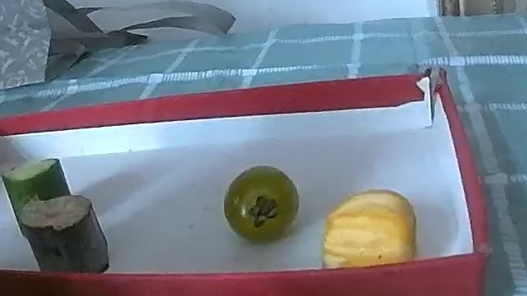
**Question:** Tell me the width of the yellow-green tomato near [262, 200] in the real world. Measure in cm. Tell me briefly.
**Answer:** It measures about 3cm.

**Question:** At what distance from the camera does the yellow-green tomato near [262, 200] appear? Measure in cm. Tell me briefly.
**Answer:** It's about 27cm away.

